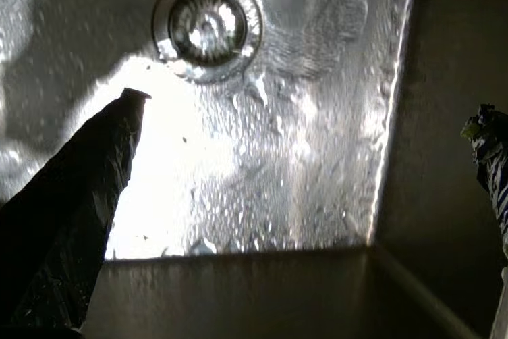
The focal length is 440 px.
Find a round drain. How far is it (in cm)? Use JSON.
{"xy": [207, 26], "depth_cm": 48.5}
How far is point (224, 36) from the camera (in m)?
0.491
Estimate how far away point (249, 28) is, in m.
0.493
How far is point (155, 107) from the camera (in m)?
0.491
